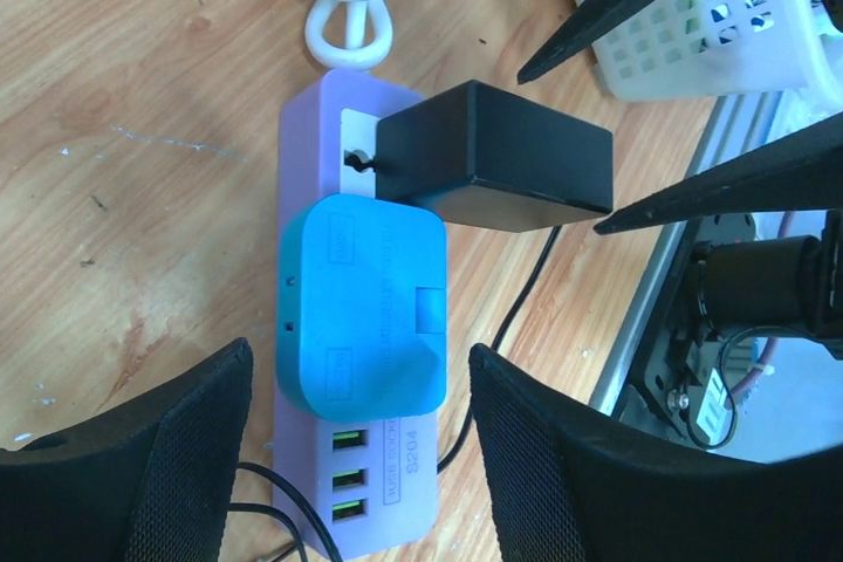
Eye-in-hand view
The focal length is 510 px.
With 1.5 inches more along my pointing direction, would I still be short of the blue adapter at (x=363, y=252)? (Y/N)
N.

